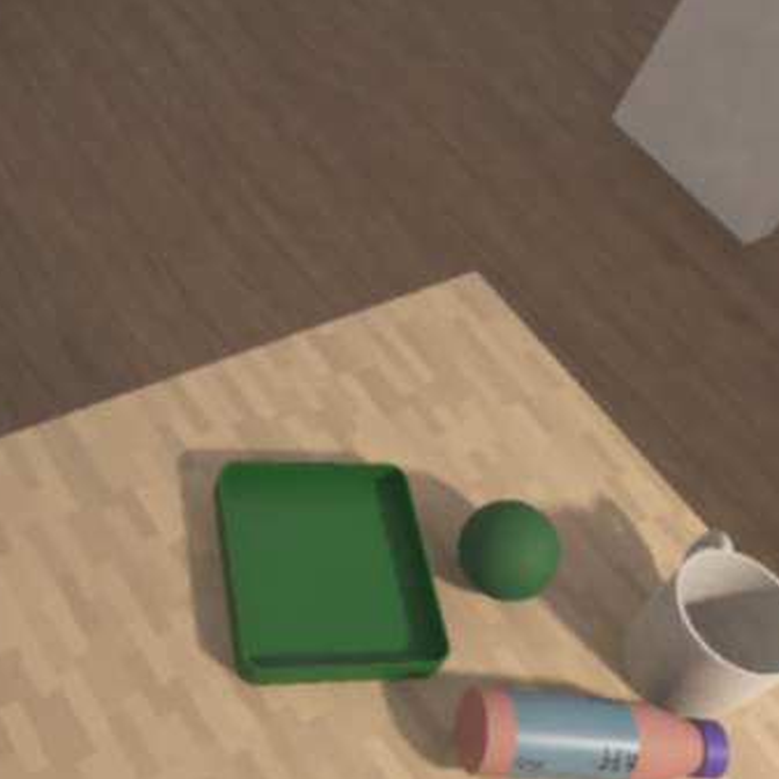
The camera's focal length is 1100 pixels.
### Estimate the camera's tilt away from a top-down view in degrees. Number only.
43

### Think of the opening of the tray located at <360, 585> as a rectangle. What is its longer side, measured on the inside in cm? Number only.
12.2

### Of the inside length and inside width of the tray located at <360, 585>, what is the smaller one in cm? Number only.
11.0

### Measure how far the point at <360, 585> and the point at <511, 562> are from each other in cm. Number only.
8.3

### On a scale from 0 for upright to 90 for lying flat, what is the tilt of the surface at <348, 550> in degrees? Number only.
90

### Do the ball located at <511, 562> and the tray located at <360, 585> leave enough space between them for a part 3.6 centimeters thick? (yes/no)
No.

